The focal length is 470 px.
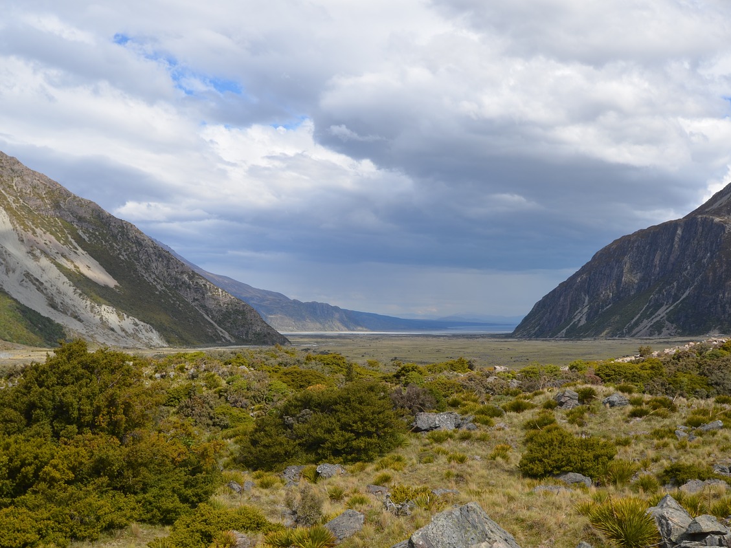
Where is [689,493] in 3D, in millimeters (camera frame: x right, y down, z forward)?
(8383, 5694, 12072)

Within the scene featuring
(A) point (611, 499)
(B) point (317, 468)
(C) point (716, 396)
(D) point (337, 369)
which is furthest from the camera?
(D) point (337, 369)

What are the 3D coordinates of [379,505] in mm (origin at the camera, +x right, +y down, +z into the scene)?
(395, 6371, 12926)

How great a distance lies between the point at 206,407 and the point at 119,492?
13095 millimetres

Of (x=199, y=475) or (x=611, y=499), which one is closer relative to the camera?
(x=611, y=499)

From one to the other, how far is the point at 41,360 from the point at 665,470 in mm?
61640

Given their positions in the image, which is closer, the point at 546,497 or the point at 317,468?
the point at 546,497

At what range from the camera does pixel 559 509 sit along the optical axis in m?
11.3

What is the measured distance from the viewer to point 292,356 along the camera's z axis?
4558cm

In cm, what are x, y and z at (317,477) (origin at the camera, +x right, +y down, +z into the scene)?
(-172, 735, 1704)

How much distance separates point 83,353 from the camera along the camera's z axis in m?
18.0

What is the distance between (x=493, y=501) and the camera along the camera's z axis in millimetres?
12161

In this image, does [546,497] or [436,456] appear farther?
[436,456]

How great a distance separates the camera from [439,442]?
20.0m

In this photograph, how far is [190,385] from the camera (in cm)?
2842

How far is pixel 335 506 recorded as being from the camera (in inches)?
523

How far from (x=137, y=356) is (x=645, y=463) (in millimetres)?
29501

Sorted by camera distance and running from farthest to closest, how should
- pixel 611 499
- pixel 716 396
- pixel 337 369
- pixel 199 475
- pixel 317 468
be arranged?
1. pixel 337 369
2. pixel 716 396
3. pixel 317 468
4. pixel 199 475
5. pixel 611 499

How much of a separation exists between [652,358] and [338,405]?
28360 millimetres

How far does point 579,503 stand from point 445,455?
766 cm

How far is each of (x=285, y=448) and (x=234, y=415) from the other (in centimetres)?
796

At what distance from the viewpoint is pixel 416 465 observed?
1767 cm

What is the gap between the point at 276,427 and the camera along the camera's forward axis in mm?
20605
